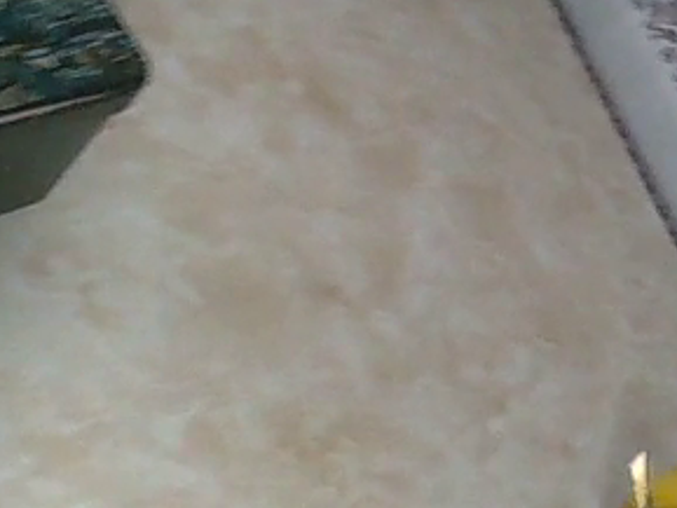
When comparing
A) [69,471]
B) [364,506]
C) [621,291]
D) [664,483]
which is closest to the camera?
[664,483]

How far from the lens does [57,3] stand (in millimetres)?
321

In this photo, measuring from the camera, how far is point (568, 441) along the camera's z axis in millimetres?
529

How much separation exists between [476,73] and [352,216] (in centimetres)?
22.1

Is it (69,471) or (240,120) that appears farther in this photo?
(240,120)

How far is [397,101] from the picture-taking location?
1.926 ft

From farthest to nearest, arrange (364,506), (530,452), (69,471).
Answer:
(530,452) → (364,506) → (69,471)

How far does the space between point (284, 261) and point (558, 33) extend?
45.1 centimetres

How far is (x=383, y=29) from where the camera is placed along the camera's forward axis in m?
0.62

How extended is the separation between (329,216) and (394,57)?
16.7 centimetres

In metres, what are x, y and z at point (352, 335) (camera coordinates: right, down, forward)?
(0.007, 0.040, 0.461)

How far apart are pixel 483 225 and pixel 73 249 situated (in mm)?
284

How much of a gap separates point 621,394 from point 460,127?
0.20m

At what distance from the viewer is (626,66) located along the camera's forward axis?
2.796 feet

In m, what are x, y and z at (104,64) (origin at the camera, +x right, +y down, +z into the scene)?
(-0.082, -0.067, 0.321)

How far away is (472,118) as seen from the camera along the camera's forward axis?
0.64 m

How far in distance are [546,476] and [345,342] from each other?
0.14 meters

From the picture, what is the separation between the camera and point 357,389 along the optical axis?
44.7cm

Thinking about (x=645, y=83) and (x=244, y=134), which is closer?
(x=244, y=134)

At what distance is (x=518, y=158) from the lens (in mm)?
648

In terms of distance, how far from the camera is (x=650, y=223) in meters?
0.73

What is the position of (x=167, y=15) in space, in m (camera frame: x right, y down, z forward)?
(-0.092, -0.128, 0.487)

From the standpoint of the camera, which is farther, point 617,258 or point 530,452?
point 617,258
